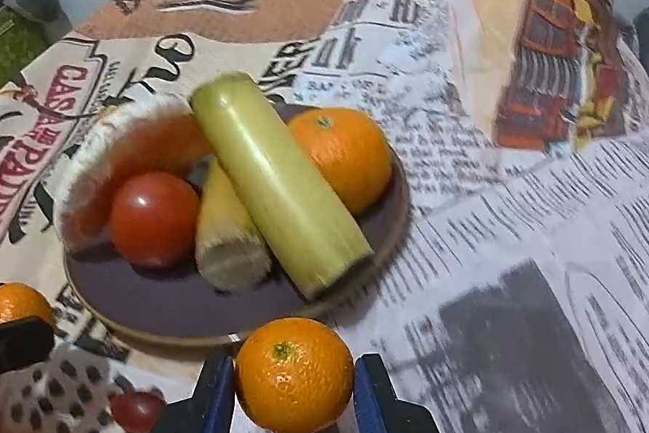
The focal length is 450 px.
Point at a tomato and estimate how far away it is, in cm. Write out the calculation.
Position in the image: (154, 208)
Opposite edges: (146, 267), (160, 171)
Span in the image = sqrt((160 - 146)^2 + (267 - 171)^2) = 97 px
Physical span ≈ 4.7 cm
Distance = focal length * physical span / span in the image = 450 * 4.7 / 97 = 21.8 cm
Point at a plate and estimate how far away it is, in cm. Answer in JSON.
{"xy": [171, 307], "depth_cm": 21.0}
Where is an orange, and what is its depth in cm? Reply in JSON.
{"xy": [292, 366], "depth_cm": 11.3}
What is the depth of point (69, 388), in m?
0.199
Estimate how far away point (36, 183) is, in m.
0.316
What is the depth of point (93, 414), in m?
0.188
